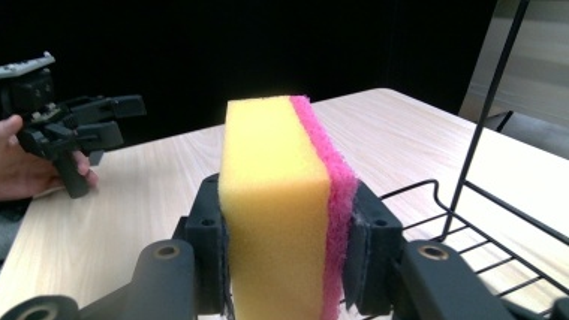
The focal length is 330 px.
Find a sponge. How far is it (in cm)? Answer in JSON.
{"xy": [288, 181], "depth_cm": 6.4}
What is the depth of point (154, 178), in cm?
42.4
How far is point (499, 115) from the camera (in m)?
1.328
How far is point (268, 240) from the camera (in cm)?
6.9
